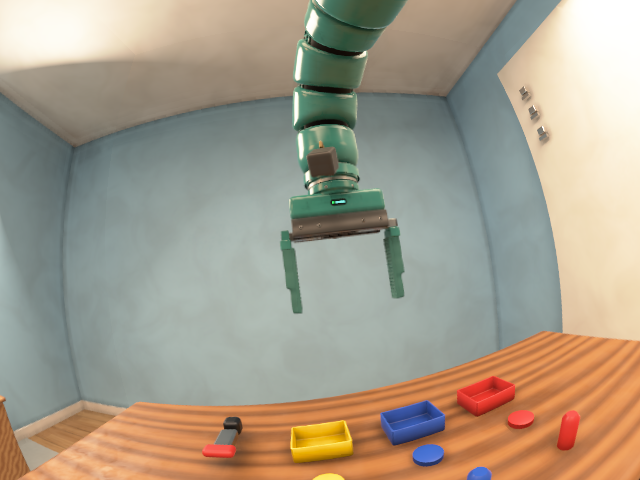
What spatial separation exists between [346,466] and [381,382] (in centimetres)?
182.4

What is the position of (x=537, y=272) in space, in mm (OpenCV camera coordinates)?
(1575, 235, 1535)

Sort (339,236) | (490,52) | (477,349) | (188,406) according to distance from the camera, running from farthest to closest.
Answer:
1. (477,349)
2. (490,52)
3. (188,406)
4. (339,236)

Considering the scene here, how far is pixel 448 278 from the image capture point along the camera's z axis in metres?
2.04

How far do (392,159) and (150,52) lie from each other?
81.61 inches

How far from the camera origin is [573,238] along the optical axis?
1.10 metres

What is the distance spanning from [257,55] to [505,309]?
283.1cm

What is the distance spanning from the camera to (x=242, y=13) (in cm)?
124.3

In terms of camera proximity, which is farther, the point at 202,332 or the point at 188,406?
the point at 202,332

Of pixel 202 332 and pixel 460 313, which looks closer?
pixel 202 332

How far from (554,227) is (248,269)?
2.11m

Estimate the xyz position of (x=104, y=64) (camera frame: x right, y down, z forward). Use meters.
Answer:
(-1.554, -1.266, 1.243)

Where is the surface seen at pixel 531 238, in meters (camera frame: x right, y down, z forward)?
(1.542, -0.011, 1.580)

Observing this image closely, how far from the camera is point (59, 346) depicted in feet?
5.08

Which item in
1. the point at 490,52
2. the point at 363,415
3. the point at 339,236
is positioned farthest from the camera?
the point at 490,52

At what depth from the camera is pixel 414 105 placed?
229.0 centimetres

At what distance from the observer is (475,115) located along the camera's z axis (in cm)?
197.7

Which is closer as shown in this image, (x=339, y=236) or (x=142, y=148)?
(x=339, y=236)

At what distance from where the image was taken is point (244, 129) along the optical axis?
6.978 feet

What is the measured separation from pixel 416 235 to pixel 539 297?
110.5cm

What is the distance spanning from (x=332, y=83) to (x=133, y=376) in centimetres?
252.5

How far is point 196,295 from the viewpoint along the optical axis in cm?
189.0

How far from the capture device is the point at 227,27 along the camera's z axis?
133.0cm
